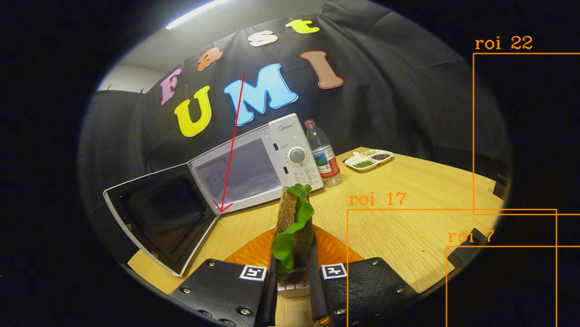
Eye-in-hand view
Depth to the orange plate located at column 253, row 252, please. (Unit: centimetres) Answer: approx. 9.3 centimetres
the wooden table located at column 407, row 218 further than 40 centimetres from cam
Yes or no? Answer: no
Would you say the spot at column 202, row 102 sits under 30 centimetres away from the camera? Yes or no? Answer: no
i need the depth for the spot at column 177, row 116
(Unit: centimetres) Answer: approx. 68.5 centimetres
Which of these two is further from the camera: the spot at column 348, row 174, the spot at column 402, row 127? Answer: the spot at column 402, row 127
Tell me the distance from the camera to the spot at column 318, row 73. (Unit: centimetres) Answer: approx. 59.6 centimetres
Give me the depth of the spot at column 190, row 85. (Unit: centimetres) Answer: approx. 64.9 centimetres
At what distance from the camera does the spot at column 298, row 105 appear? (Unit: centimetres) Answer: approx. 64.8 centimetres
